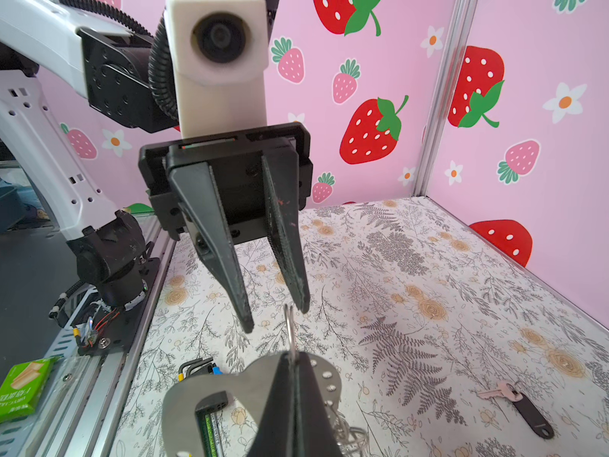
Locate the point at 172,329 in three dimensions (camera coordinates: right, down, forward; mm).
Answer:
(-213, 152, 408)

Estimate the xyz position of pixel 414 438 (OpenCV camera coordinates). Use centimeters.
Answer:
(12.5, 22.4, 30.1)

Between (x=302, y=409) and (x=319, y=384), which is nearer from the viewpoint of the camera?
(x=302, y=409)

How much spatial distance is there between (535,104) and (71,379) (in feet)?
2.94

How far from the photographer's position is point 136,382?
1.121 feet

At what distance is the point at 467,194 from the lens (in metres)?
0.69

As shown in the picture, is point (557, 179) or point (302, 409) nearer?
point (302, 409)

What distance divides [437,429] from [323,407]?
0.33 metres

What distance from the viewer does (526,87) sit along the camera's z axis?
526 millimetres

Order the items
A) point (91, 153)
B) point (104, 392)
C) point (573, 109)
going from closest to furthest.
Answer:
point (104, 392)
point (573, 109)
point (91, 153)

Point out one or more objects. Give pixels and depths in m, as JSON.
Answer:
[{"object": "black tag", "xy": [519, 404], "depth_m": 0.332}, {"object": "green snack packet", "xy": [19, 391], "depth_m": 0.310}]

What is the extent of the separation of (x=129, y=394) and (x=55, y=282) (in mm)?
318

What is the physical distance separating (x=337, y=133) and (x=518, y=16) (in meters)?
0.42

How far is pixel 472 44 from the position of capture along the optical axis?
0.63 m

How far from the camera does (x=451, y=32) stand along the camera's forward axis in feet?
2.10

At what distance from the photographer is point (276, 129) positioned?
0.16 metres

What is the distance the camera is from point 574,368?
37.2cm

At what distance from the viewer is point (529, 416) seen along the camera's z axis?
320 millimetres
